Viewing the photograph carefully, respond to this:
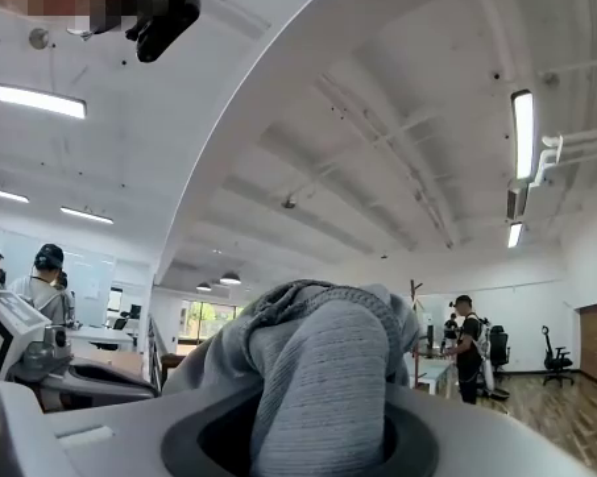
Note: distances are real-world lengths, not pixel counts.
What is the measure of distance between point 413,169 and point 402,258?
4.07 metres

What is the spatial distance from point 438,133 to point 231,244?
19.825ft

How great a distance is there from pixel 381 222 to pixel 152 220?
630.2cm

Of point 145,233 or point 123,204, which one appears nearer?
point 123,204

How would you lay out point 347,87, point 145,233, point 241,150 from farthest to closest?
point 145,233
point 347,87
point 241,150

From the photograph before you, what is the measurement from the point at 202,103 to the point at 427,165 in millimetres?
3330

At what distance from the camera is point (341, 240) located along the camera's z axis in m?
5.94

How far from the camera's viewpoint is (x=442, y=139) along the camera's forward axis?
7.510ft

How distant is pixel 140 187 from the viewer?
3.89 metres

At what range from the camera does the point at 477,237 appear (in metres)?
4.46

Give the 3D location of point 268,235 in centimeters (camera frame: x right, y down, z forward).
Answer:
(-93.1, -11.0, 613.1)

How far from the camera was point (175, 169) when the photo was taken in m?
3.51

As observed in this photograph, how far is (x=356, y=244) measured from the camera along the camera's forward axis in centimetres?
640.2

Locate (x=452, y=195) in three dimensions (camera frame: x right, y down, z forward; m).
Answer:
(2.906, -0.910, 3.272)

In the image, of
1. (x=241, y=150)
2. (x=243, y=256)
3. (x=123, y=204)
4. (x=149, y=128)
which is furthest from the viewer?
(x=243, y=256)

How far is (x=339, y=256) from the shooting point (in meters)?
7.53

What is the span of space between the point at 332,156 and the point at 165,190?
3.63 meters

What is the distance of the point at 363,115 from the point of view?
2087 mm

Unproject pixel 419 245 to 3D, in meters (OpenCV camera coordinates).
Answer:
(3.859, 0.135, 5.815)

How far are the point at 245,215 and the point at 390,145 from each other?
3.72m

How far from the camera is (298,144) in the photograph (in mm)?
2934

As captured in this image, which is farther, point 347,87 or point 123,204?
point 123,204

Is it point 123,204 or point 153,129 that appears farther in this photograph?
point 123,204
